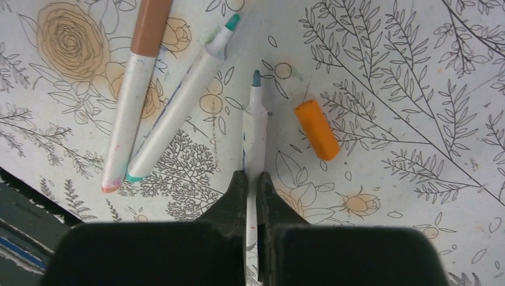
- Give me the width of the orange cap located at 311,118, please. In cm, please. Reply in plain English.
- The estimated width of the orange cap located at 311,118 is 1.2 cm.
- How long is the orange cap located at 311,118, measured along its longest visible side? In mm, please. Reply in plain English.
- The object referred to as the orange cap located at 311,118 is roughly 32 mm long.
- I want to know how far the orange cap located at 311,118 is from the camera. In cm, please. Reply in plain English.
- The depth of the orange cap located at 311,118 is 12.8 cm.
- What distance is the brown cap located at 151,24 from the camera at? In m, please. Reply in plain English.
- From the lens, the brown cap located at 151,24 is about 0.119 m away.
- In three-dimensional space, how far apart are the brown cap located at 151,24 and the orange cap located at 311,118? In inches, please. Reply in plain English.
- The Euclidean distance from the brown cap located at 151,24 to the orange cap located at 311,118 measures 3.5 in.
